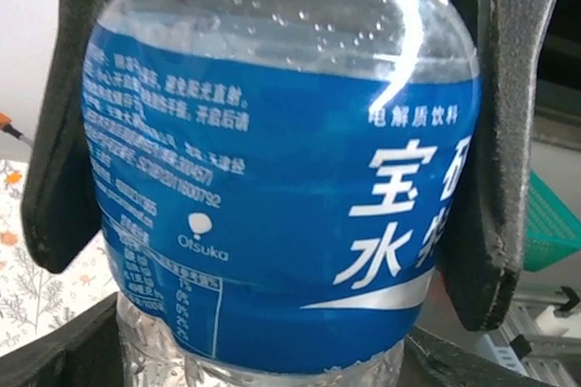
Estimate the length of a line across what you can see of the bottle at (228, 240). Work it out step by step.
Physical span ~ 5.2 cm
Endpoints: (106, 240), (436, 240)
Apparent span = 436 - 106 = 330 px
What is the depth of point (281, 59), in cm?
5.5
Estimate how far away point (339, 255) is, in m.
0.06
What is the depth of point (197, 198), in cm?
6.3
